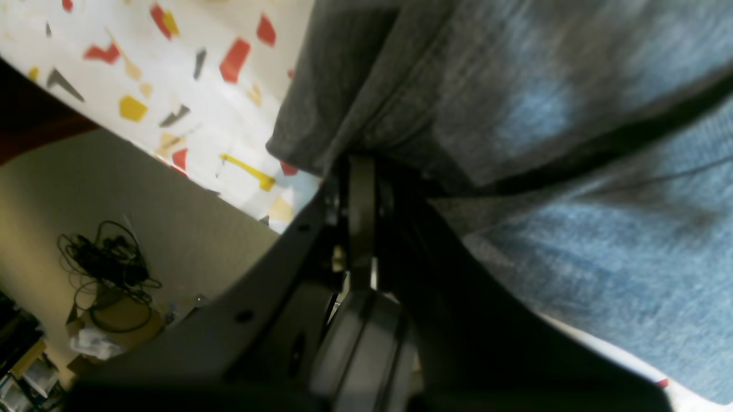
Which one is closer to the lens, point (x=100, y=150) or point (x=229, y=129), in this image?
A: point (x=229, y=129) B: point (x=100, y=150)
A
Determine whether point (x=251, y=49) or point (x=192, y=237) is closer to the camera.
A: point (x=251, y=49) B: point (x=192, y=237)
A
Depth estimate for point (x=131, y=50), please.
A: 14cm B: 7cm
A
